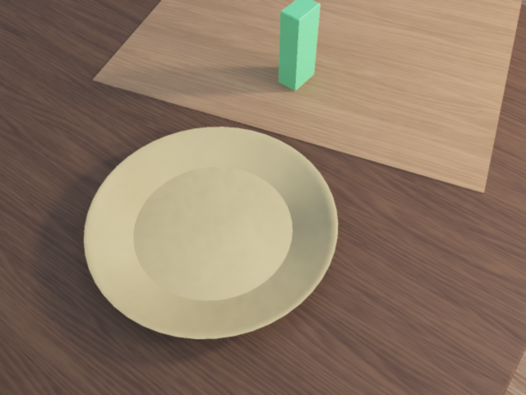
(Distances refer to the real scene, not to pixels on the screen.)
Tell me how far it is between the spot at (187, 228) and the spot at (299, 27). around 0.179 meters
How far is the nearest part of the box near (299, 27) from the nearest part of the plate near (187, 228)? around 0.070 meters
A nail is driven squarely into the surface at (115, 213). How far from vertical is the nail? around 23°
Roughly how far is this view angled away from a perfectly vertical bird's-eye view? around 36°
